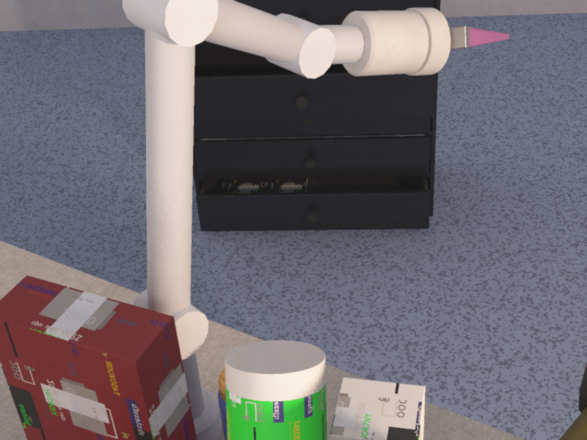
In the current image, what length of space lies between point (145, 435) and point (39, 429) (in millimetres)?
136

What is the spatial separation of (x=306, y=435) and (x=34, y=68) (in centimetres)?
307.1

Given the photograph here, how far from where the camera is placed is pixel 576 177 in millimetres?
2527

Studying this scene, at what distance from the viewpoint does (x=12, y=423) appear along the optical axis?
0.987 meters

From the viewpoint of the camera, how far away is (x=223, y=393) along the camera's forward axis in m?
0.826

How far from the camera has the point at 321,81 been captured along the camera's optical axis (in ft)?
6.673

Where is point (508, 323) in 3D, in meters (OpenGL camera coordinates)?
(0.494, -0.238, -2.067)

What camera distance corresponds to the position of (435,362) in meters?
1.982

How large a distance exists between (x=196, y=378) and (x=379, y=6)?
1366 millimetres

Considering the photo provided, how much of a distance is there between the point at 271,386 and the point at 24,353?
39.4 cm

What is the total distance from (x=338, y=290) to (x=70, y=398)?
1.431m

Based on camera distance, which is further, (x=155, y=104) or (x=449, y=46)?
(x=449, y=46)

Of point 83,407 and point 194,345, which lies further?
point 194,345

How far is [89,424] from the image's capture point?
2.673 ft

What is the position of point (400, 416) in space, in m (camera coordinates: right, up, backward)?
(0.085, -0.156, -0.716)

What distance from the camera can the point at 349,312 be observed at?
6.993 ft

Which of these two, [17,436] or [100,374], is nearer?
[100,374]

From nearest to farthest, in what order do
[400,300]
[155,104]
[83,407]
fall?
1. [155,104]
2. [83,407]
3. [400,300]

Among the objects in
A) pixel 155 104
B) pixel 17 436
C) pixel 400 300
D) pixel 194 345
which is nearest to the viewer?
pixel 155 104

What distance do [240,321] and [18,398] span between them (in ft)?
4.251

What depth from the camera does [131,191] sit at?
2614 mm

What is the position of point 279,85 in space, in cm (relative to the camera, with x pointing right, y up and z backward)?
(-3.1, 30.6, -204.6)

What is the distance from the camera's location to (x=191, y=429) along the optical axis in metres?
0.849
